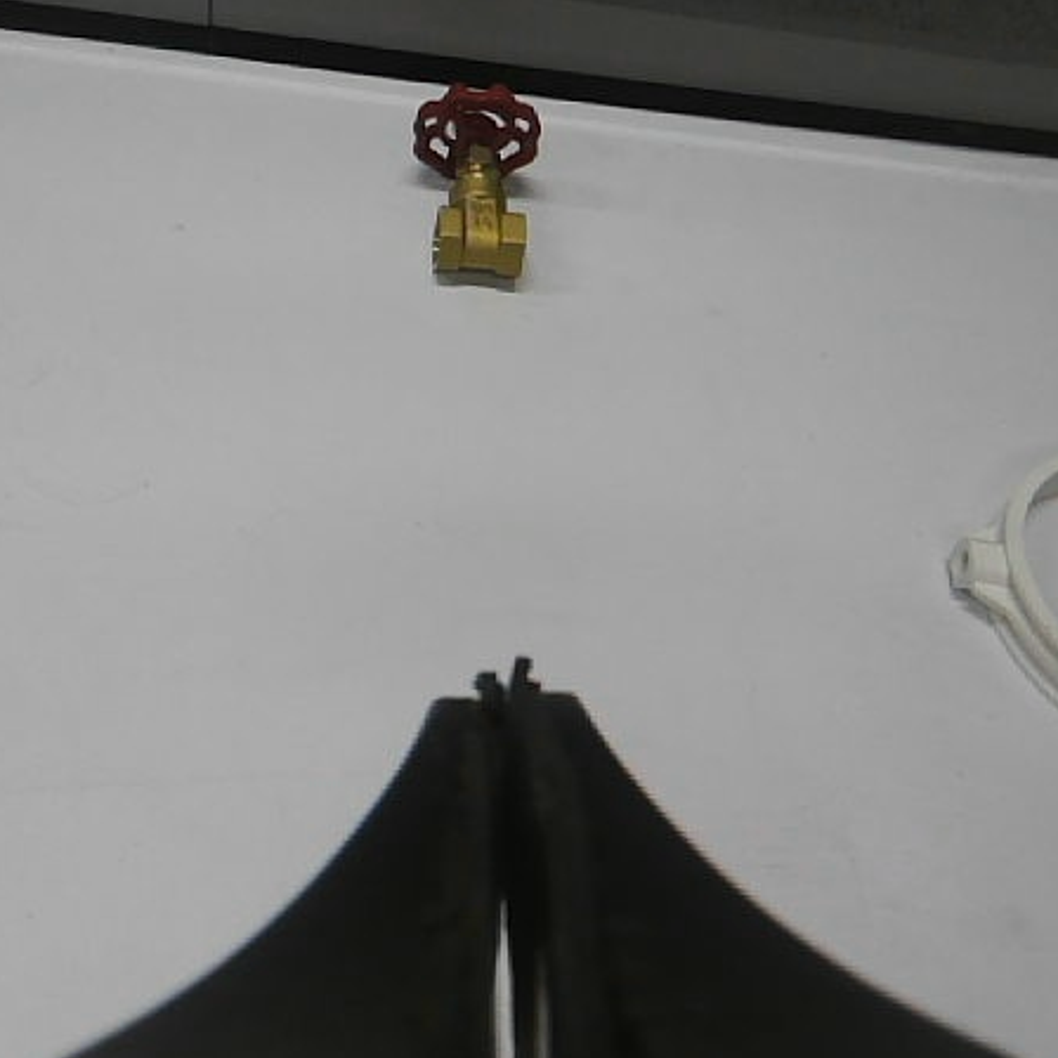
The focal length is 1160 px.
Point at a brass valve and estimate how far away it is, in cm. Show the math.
Pixel: (478, 135)
Edges: (463, 268), (480, 92)
Size in pixels = √((480 − 463)² + (268 − 92)²) = 177 px
True size ≈ 7.3 cm
Distance from the camera = focal length × true size / size in pixels = 1160 × 7.3 / 177 = 47.8 cm
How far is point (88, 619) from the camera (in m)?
0.344
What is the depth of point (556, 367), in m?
0.441
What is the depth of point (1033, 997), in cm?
32.0
